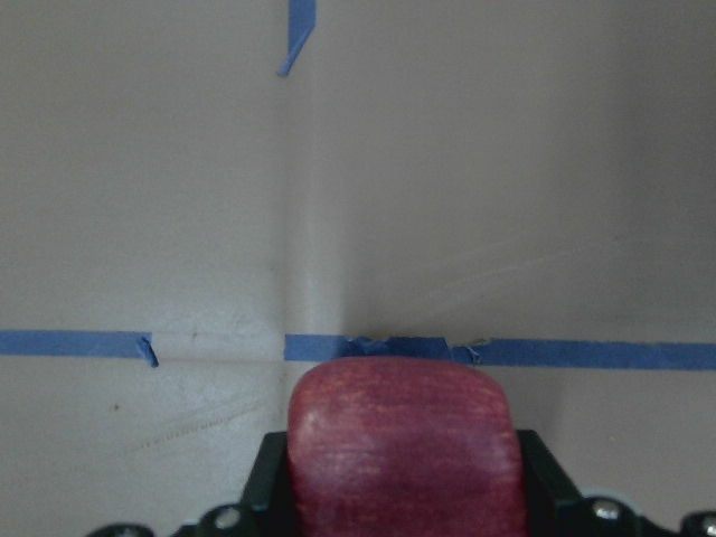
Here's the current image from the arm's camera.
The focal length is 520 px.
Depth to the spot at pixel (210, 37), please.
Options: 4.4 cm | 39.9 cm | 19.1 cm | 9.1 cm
19.1 cm
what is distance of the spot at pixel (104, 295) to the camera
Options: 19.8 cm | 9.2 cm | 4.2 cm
19.8 cm
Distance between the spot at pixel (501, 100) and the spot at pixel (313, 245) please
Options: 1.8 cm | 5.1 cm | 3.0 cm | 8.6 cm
8.6 cm
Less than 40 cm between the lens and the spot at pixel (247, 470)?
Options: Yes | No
Yes
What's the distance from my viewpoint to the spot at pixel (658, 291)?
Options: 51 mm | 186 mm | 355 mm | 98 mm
186 mm
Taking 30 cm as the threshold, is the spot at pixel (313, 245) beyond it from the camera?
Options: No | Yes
No
